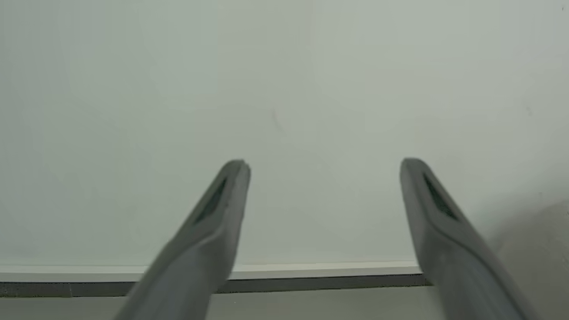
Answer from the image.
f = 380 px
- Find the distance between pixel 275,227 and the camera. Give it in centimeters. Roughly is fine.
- Approximately 68 centimeters.
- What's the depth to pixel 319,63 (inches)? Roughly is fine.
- The depth is 21 inches.
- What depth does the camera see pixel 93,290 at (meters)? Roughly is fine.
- Pixel 93,290 sits about 0.70 meters away.
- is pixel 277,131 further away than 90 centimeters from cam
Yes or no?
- no
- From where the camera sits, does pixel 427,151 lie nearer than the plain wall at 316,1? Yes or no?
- no
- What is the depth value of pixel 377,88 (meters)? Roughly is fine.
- I'd say 0.55 meters.
